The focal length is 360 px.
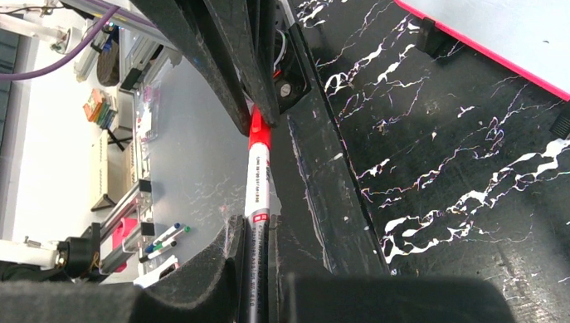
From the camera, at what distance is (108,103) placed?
246.5 cm

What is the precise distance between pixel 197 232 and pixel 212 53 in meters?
0.527

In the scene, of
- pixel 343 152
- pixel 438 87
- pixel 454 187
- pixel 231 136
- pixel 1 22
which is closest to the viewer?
pixel 454 187

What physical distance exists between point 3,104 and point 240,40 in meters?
3.239

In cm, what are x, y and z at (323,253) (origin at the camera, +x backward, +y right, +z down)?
(-42.5, 4.6, 11.0)

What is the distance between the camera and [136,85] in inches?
40.37

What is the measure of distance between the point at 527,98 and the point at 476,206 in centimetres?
9.9

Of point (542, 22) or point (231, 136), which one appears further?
point (231, 136)

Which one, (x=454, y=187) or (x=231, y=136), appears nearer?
(x=454, y=187)

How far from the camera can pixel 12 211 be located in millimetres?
2430

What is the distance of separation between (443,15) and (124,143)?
2.633 metres

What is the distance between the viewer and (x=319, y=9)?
0.520m

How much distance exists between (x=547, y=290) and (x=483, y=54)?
0.688ft

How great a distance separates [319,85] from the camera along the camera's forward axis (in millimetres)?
493

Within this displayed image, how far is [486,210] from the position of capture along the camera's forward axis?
31.0 cm

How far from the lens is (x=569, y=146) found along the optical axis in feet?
0.913

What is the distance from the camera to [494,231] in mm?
303

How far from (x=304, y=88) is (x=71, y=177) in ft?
8.656

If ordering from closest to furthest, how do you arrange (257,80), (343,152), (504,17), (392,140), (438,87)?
(257,80) → (504,17) → (438,87) → (392,140) → (343,152)

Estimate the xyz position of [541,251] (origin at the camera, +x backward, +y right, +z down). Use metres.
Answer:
(-0.277, 0.198, 0.069)

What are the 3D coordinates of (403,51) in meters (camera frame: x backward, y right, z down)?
(-0.404, 0.130, -0.120)

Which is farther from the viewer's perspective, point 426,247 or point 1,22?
point 1,22

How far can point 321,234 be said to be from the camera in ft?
1.427
